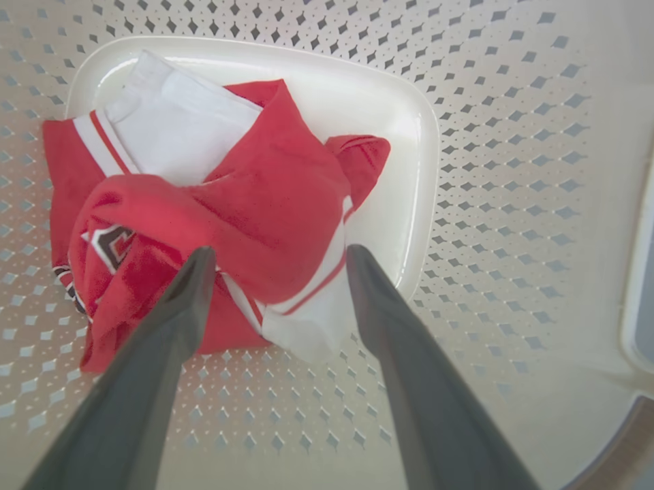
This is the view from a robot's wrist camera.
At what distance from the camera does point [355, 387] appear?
20.1 cm.
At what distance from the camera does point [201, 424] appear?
15.6 cm.
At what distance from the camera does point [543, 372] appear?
17.3 cm.
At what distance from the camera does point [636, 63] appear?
14.4 cm.
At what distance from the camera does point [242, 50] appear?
21.3 cm.
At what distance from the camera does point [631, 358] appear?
14.7 cm.
